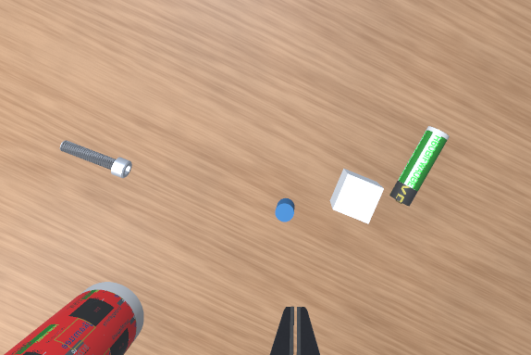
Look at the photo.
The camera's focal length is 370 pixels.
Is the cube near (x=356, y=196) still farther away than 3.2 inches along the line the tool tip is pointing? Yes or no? Yes
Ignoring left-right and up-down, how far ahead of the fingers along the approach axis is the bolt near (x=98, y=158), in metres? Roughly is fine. 0.17 metres
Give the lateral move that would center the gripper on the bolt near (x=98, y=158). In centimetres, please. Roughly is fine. 16 centimetres to the left
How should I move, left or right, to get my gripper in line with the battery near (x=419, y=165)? Right
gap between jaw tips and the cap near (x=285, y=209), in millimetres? 160 millimetres
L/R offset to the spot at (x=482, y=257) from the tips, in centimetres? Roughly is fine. 16 centimetres to the right
